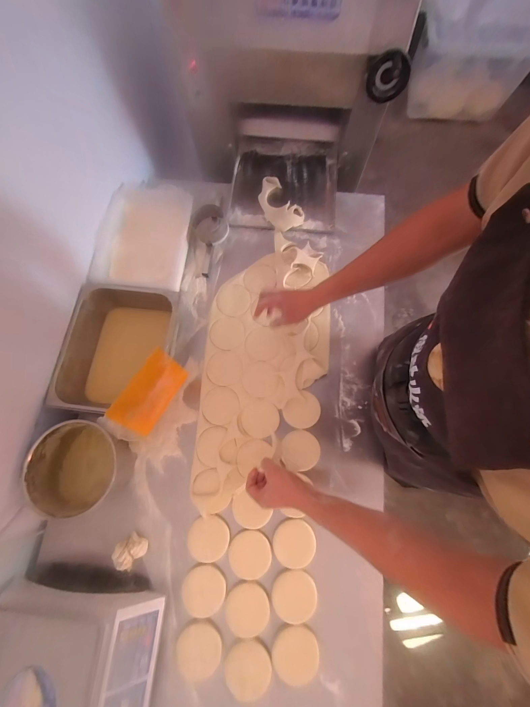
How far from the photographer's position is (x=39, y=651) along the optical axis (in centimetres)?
51.3

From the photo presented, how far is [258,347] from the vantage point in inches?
29.27

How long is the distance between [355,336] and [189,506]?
62.6cm

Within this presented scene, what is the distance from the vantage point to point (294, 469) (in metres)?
0.634

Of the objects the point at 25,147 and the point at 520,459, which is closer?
the point at 520,459

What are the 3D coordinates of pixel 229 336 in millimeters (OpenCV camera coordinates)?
(-99, -48, 756)

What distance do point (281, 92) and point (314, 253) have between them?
434mm

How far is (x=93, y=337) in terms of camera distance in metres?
0.712

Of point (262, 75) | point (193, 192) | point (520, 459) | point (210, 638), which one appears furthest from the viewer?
point (193, 192)

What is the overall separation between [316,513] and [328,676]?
43.4cm

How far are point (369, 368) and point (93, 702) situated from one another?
2.950 ft

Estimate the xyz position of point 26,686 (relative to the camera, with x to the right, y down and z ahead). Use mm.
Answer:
(-434, 607, 494)

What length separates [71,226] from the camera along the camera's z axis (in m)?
1.249

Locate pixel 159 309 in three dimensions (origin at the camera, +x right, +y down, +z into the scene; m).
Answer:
(-0.297, -0.126, 0.767)

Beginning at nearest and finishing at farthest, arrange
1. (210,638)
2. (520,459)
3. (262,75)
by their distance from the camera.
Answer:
(520,459) < (210,638) < (262,75)

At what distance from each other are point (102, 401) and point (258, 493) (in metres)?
0.471

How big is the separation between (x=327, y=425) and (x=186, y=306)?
0.728 meters

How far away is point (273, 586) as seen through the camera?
607 mm

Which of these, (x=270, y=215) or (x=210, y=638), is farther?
(x=270, y=215)

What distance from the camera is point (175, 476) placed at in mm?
672

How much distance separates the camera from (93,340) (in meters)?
0.713

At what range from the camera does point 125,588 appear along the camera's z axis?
24.59 inches

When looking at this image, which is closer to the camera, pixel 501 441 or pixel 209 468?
pixel 501 441
